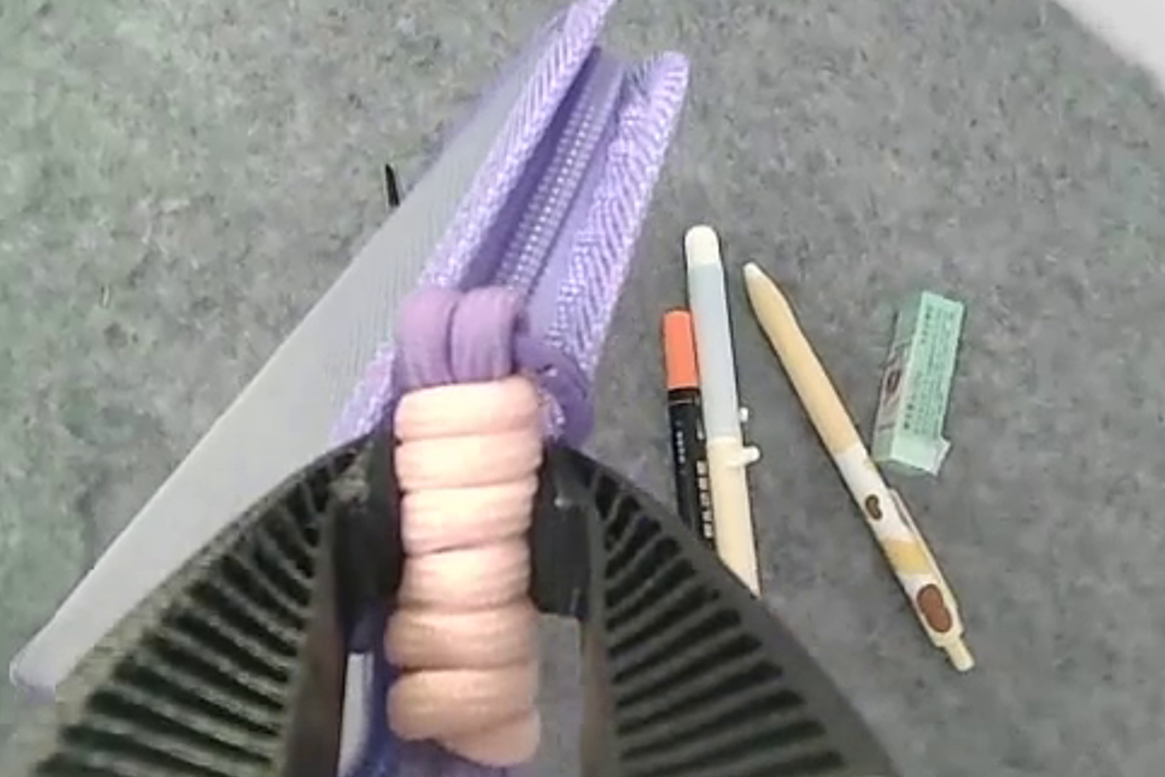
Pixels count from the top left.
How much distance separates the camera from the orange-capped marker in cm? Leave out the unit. 34.1
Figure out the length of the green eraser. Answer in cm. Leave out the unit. 6.0
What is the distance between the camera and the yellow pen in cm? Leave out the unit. 34.8
